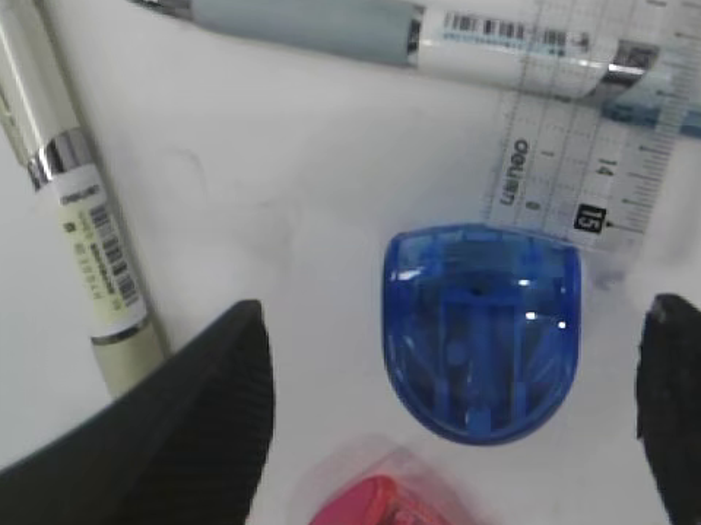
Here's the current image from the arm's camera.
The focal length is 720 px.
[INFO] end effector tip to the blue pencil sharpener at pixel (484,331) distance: 0.5 in
